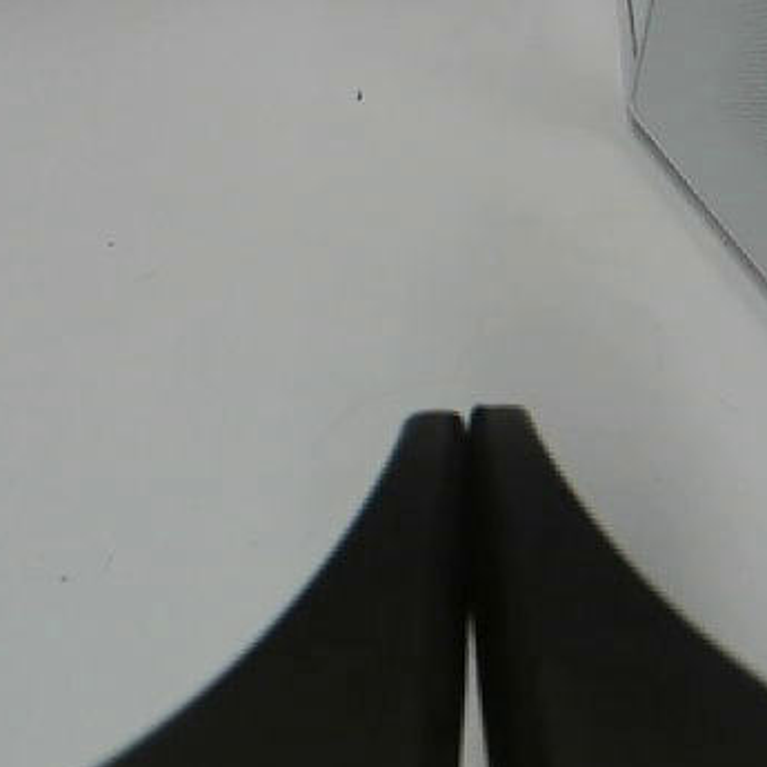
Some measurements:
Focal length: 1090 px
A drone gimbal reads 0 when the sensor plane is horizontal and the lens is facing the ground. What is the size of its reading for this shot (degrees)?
~26 degrees
